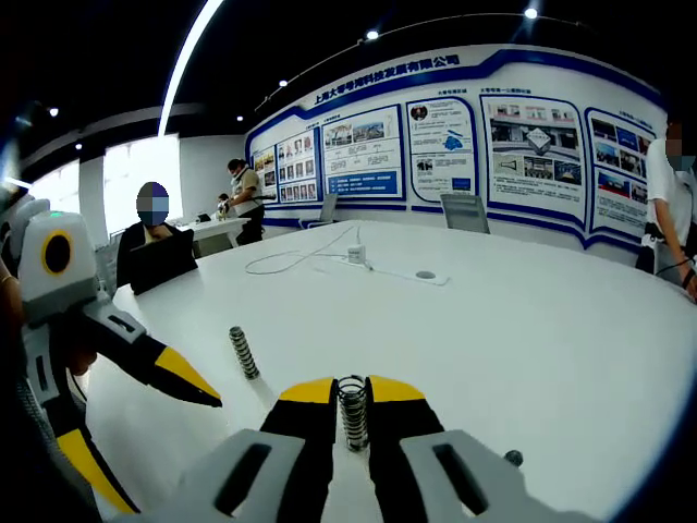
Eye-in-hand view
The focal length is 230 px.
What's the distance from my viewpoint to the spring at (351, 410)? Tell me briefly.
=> Looks like 11 cm.
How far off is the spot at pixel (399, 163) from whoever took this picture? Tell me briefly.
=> Roughly 216 cm.
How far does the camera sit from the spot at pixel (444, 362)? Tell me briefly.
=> Approximately 21 cm.
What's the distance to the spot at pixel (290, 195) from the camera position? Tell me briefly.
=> 349 cm, roughly.
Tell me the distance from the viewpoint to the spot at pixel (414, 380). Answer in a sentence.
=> The spot at pixel (414, 380) sits about 19 cm away.
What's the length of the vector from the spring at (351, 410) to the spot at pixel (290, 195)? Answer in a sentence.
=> It comes to 375 cm.
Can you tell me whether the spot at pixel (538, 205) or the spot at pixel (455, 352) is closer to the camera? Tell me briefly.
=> Closer: the spot at pixel (455, 352)
